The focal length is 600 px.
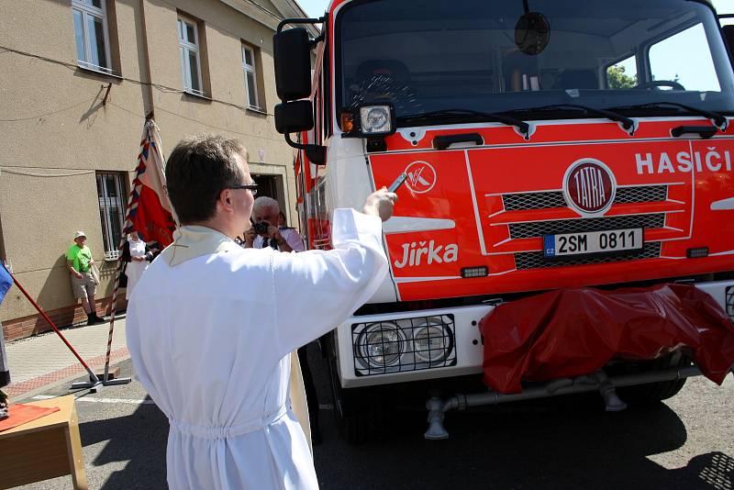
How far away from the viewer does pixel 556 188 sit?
3176 mm

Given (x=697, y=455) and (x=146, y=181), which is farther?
(x=146, y=181)

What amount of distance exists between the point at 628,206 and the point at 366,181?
142 cm

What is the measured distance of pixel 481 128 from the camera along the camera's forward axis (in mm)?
3225

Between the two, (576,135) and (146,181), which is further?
(146,181)

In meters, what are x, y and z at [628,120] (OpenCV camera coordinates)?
(1.43, -0.68, 3.30)

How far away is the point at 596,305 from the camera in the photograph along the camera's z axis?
9.12 ft

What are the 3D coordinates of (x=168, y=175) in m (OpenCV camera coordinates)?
(-0.56, -0.19, 1.69)

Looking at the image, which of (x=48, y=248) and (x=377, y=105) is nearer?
(x=377, y=105)

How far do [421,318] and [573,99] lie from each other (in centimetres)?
157

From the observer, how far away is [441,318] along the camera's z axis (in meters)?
3.03

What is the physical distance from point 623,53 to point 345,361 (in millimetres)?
2569

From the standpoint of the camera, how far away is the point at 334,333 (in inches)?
137

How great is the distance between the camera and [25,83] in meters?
10.3

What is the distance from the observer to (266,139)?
60.0 feet

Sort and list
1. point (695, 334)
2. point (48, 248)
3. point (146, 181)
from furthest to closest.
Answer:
point (48, 248) → point (146, 181) → point (695, 334)

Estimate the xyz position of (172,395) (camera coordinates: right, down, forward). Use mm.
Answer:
(-541, 417, 1670)

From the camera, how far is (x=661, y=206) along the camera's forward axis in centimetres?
330

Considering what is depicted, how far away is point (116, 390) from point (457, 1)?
5.43m

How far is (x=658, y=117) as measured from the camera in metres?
3.40

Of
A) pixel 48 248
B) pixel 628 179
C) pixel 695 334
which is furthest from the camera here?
pixel 48 248

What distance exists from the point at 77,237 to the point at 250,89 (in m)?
8.73

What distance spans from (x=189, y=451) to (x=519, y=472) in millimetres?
2565
